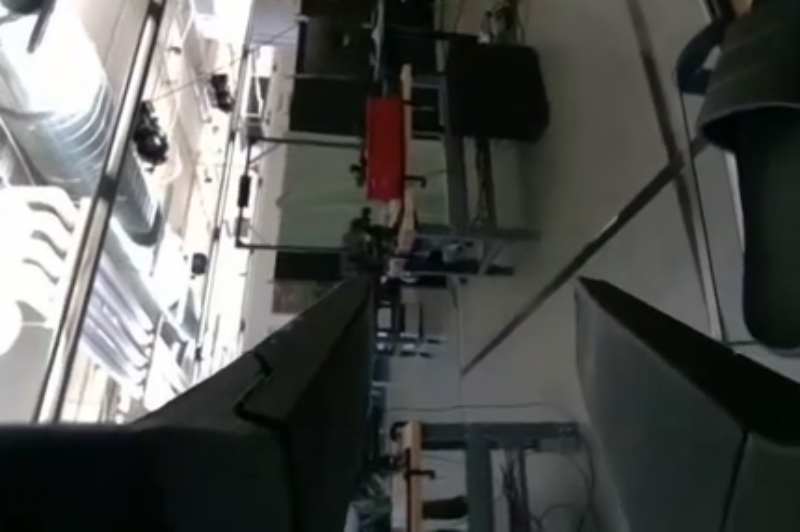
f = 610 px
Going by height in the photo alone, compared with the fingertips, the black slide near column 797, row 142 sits higher.
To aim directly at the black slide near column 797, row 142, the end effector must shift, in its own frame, down.
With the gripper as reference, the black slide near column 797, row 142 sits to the right.
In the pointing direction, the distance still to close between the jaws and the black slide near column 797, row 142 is 25.9cm.
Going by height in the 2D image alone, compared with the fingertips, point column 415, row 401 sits lower.
